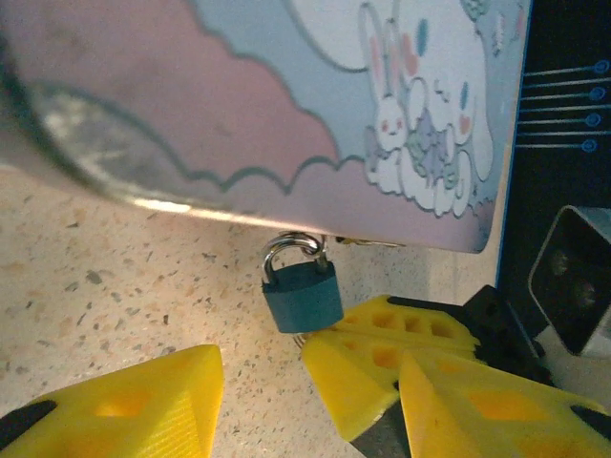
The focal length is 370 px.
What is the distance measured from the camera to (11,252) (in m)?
0.090

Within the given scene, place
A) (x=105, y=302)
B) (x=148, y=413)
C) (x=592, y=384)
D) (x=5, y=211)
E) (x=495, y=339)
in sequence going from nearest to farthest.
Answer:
(x=148, y=413)
(x=5, y=211)
(x=105, y=302)
(x=592, y=384)
(x=495, y=339)

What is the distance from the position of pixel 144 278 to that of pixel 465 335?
0.125 m

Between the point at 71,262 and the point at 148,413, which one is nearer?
the point at 148,413

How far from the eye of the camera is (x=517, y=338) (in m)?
0.158

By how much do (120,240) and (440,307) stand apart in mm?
130

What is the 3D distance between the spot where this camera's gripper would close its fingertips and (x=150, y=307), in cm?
6.0

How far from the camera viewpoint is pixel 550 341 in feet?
0.506

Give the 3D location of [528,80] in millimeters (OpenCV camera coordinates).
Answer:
(358, -237, 590)

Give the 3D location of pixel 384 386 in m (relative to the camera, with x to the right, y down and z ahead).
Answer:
(0.027, 0.054, 0.126)

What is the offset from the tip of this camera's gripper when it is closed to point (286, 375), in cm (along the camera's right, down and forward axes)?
(-1.0, 3.9, 9.1)

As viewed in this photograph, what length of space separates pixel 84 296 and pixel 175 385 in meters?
0.053

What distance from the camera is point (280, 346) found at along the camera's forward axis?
17.7 cm

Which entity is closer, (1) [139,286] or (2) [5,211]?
(2) [5,211]

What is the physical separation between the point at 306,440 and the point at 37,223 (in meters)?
0.178

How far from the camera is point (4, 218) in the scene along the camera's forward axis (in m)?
0.088

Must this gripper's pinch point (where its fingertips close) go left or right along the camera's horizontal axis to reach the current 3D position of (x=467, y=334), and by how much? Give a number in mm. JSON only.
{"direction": "right", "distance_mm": 66}

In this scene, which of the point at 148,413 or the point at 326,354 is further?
the point at 326,354

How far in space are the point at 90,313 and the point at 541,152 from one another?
66.6 cm

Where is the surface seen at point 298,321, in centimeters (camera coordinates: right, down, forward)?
(-0.2, 3.1, 12.4)

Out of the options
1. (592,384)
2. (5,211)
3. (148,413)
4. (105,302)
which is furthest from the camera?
(592,384)

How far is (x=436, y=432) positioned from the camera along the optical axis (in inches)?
2.71

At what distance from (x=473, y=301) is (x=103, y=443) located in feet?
0.569

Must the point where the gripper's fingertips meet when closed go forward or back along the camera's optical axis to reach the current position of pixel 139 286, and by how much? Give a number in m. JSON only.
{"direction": "forward", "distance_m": 0.024}

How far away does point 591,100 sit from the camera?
0.542 m

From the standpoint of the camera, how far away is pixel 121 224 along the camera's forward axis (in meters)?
0.110

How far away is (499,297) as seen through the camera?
18.0 centimetres
